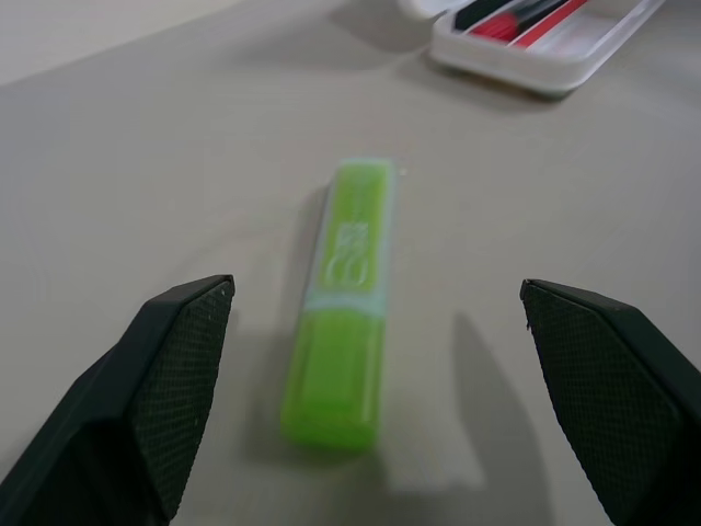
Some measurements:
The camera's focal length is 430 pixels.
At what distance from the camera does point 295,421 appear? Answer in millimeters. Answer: It's about 98 mm away.
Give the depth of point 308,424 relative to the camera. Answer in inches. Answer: Estimated at 3.8 in.
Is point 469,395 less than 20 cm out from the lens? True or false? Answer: true
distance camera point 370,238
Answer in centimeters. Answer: Depth: 13.4 cm.
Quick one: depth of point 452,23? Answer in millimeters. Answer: It's roughly 240 mm from the lens.
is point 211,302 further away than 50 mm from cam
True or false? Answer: true
